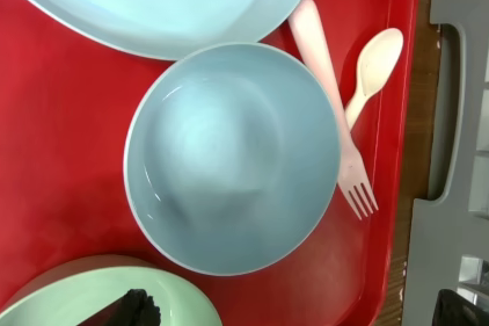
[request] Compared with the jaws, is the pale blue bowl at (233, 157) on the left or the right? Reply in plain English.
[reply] Left.
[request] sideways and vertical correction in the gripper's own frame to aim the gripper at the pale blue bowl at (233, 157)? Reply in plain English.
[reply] You'd move 39 millimeters left and 21 millimeters down.
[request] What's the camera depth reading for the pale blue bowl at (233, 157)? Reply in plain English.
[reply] Looks like 235 millimeters.
